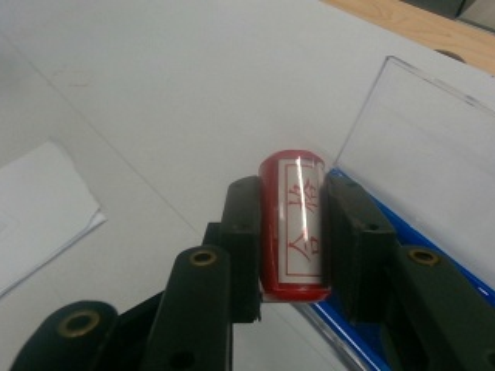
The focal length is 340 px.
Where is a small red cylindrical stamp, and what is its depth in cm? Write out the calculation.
Position in the image: (291, 172)
Edges: (291, 150), (295, 300)
Apparent span = sqrt((295 - 291)**2 + (300 - 150)**2) = 150 px
Real span ~ 4.4 cm
Depth = focal length * real span / apparent span = 340 * 4.4 / 150 = 10.0 cm
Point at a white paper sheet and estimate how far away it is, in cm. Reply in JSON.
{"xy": [22, 214], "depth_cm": 25.1}
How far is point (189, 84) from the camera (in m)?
0.327
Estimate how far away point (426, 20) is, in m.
0.396
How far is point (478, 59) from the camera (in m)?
0.349
